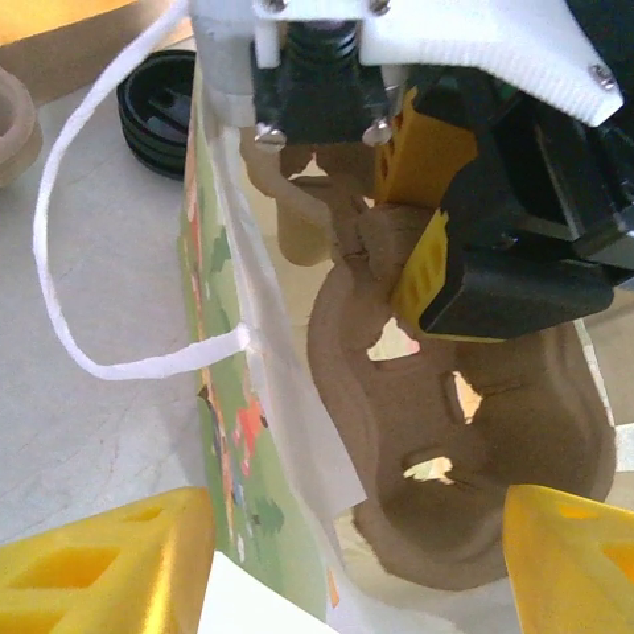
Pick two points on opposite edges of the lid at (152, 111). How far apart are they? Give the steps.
Physical size ≈ 8.1 cm
Endpoints: (147, 166), (158, 52)
Size in the image = sqrt((158 - 147)^2 + (166 - 52)^2) = 115 px
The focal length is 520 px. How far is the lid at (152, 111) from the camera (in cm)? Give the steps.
Depth = focal length * physical size / size in the image = 520 * 8.1 / 115 = 36.6 cm
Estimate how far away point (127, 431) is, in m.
0.318
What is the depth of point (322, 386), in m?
0.145
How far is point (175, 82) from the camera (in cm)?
36.6
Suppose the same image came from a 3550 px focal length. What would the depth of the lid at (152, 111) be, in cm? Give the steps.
Depth = focal length * physical size / size in the image = 3550 * 8.1 / 115 = 250.0 cm
